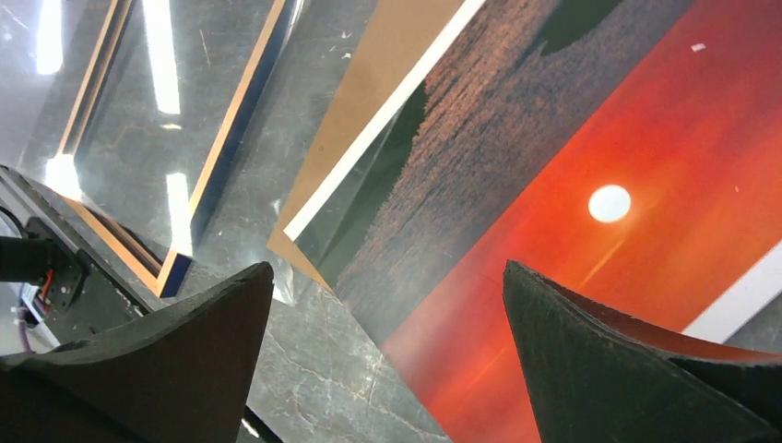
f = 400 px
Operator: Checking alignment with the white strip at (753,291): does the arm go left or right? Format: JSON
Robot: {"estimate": "right"}
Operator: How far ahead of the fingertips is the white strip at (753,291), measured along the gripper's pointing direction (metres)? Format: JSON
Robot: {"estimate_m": 0.032}
